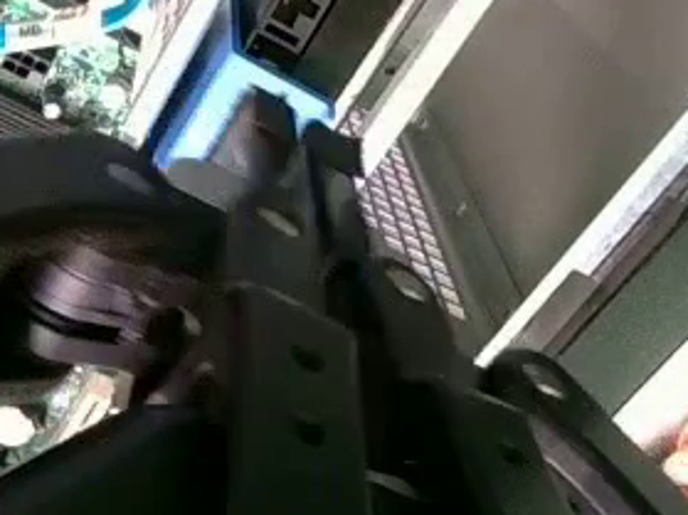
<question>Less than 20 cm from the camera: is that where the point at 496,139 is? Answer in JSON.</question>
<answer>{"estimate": false}</answer>
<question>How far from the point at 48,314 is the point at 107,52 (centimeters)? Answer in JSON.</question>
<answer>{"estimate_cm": 21.8}</answer>
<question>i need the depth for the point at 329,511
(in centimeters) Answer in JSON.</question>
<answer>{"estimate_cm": 7.7}</answer>
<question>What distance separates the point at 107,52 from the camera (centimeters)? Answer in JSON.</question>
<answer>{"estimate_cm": 30.5}</answer>
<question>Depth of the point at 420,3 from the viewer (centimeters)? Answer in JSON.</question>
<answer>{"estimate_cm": 17.3}</answer>
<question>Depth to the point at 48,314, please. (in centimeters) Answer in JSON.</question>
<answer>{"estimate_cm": 10.4}</answer>
